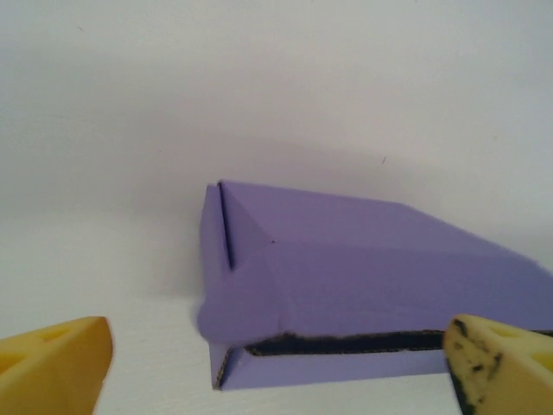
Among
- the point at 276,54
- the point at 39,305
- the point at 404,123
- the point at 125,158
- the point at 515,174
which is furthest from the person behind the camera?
the point at 515,174

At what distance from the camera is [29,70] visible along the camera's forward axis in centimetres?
20.7

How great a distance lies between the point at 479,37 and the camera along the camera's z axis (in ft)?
1.300

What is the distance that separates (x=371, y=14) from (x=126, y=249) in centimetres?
31.5

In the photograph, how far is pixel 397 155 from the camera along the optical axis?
11.98 inches

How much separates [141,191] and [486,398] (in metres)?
0.199

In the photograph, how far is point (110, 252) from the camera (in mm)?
201

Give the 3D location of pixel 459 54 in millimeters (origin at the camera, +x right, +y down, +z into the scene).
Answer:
(207, -171, 373)

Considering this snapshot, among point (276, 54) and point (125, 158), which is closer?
point (125, 158)

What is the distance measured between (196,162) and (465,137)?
0.277m

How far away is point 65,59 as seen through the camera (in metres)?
0.216

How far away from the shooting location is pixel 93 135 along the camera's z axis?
21.2 cm

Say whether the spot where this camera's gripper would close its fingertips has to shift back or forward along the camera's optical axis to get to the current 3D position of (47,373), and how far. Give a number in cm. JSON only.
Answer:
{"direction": "back", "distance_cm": 2.3}

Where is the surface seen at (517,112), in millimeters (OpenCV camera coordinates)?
(283, -110, 389)

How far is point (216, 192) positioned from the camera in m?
0.217

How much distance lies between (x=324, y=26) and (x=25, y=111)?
247 mm

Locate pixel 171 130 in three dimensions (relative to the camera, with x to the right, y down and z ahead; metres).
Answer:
(-0.070, -0.052, 0.231)

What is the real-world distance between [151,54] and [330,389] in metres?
0.265

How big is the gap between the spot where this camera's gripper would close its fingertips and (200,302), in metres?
0.132

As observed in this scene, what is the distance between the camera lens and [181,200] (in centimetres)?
22.4

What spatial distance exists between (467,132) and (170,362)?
1.134ft

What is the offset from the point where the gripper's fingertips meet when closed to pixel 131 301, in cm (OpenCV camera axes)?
(-8.6, 2.1, 10.6)

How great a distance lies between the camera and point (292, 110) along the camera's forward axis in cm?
27.2

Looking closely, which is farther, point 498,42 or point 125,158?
point 498,42

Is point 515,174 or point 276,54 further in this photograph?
point 515,174

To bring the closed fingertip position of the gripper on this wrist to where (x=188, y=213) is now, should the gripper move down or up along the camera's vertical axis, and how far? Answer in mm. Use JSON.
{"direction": "up", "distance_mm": 30}

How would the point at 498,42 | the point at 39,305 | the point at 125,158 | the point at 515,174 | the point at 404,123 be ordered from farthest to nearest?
the point at 498,42 > the point at 515,174 > the point at 404,123 > the point at 125,158 > the point at 39,305
